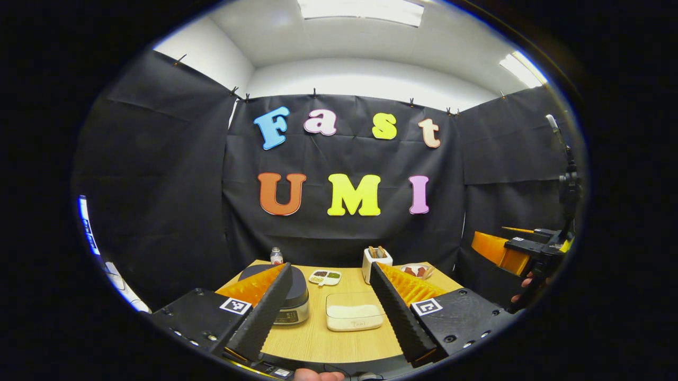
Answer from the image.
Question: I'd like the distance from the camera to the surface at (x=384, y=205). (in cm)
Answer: 105.2 centimetres

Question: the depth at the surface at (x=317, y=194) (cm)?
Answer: 102.8 centimetres

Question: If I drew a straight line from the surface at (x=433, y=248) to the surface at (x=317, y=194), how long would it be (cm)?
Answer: 90.4 centimetres

